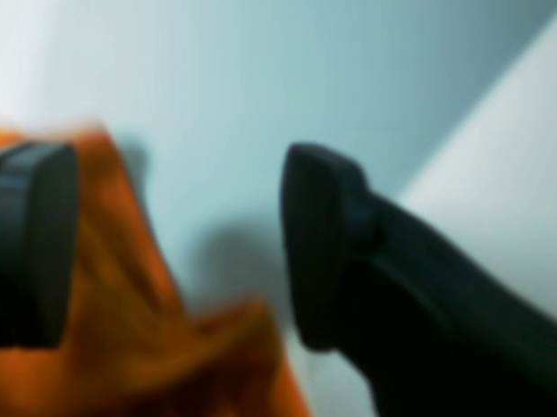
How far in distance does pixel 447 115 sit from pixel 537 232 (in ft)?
0.156

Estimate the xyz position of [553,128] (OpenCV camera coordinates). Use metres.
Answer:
(0.091, -0.027, 0.189)

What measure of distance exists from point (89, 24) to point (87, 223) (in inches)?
2.95

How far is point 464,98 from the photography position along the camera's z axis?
0.187 metres

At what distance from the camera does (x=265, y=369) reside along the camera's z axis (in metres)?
0.155

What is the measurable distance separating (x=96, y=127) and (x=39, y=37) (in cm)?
4.2

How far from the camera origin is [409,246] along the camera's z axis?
81 millimetres

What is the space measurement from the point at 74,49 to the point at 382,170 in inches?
4.59

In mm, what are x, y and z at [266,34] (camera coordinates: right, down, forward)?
(-5, -63, 181)

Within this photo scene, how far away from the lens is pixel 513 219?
17.9cm

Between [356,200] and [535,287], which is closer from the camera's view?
[356,200]

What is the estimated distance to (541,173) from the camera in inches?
7.26

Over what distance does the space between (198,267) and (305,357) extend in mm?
44

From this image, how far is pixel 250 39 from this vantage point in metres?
0.179

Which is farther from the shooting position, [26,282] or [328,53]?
[328,53]

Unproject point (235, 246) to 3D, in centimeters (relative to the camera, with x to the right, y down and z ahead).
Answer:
(-1.5, 1.3, 16.3)

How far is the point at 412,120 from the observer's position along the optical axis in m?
0.182

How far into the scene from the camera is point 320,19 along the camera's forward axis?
18.5cm

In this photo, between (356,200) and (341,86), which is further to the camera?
(341,86)

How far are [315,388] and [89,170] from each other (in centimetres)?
10.2

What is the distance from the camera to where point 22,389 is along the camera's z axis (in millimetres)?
140
